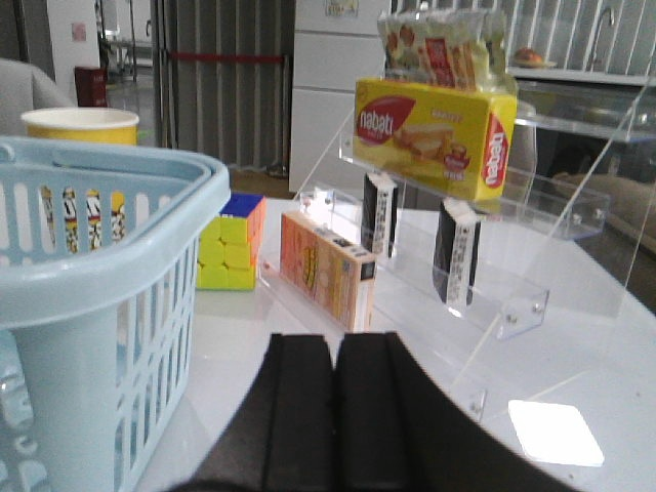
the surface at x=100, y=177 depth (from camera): 38.8cm
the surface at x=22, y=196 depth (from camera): 39.6cm
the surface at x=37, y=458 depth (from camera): 24.1cm
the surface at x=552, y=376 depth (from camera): 47.0cm
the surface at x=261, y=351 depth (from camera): 47.9cm
